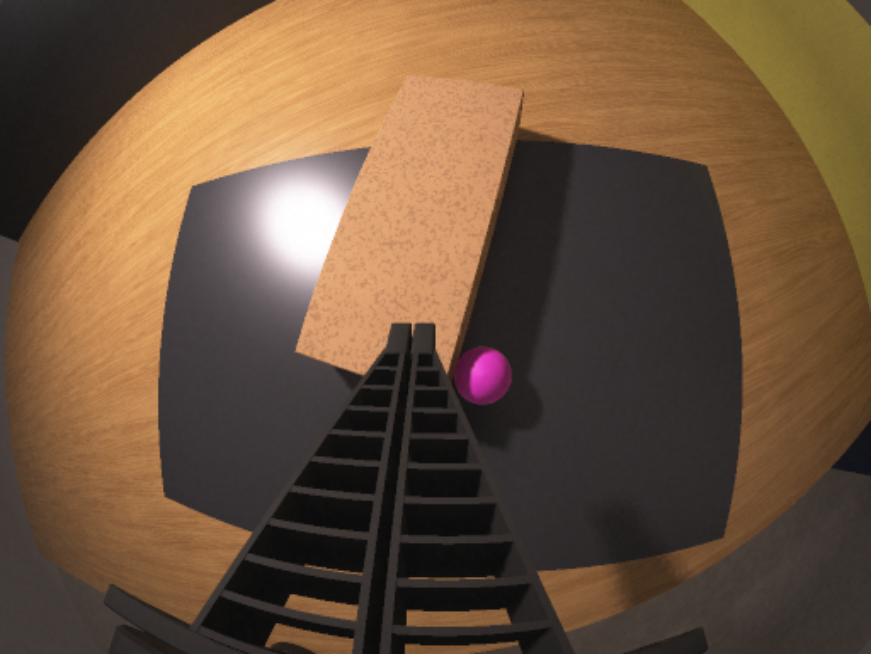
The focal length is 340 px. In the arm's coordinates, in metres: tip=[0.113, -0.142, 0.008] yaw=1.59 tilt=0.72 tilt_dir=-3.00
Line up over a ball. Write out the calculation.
Ball: at (482, 375)
Spot straight below the gripper: (437, 356)
Offset right in the picture: about 0.028 m
Offset up in the picture: about -0.012 m
Picture right, in the arm's axes = (cos(yaw), sin(yaw)) = (cos(1.59), sin(1.59)) = (-0.019, 1.000)
Picture up, in the arm's axes = (-sin(yaw), cos(yaw)) = (-1.000, -0.019)
Move = offset right * picture right + offset up * picture up = 0.028 * (-0.019, 1.000) + (-0.012) * (-1.000, -0.019) = (0.011, 0.028) m
New position = tip + move = (0.113, -0.142) + (0.011, 0.028) = (0.124, -0.114) m
Distance to move = sqrt(0.011^2 + 0.028^2) = 0.030 m
Lined up before the move (within 0.02 m)? 0.030 >= 0.02, so no
